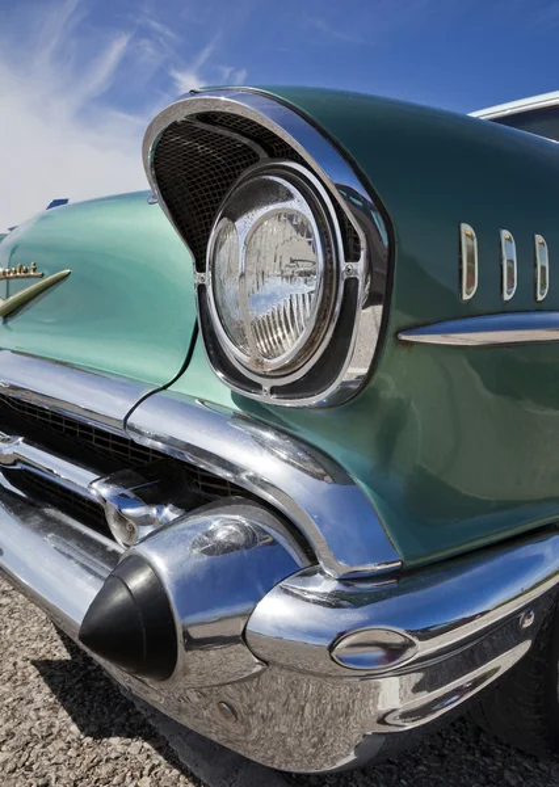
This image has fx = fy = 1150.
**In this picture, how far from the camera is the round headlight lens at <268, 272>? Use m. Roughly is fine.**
1.04 m

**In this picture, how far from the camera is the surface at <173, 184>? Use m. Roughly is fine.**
1.13 m

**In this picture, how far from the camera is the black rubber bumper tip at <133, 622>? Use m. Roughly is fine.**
0.98 m

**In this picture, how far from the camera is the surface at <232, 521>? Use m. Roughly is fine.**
1.02 m

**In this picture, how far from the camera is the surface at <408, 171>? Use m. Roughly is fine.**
1.01 m

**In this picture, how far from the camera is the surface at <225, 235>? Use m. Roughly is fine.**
1.08 m

